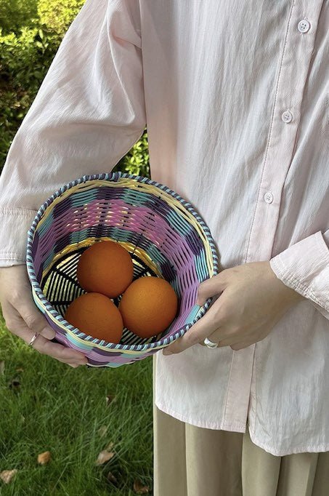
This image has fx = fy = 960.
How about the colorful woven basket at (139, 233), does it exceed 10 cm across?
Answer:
yes
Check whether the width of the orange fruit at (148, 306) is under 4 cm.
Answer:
no
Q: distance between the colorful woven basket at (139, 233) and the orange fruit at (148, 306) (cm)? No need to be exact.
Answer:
around 12 cm
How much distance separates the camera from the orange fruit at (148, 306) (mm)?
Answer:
around 1077 mm
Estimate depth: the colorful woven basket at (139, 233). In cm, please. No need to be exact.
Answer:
around 117 cm
